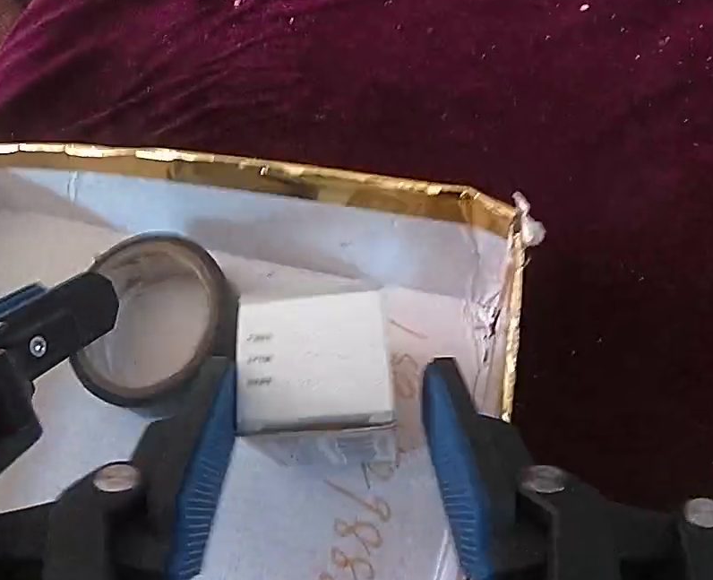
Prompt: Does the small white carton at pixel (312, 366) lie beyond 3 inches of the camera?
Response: Yes.

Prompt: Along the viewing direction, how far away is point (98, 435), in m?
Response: 0.164 metres.

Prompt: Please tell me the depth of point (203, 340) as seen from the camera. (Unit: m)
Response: 0.154 metres.

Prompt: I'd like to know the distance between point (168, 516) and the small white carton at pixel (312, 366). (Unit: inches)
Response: 1.9 inches.

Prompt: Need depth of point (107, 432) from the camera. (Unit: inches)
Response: 6.5 inches.

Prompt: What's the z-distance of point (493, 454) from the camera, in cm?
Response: 9.1 centimetres.

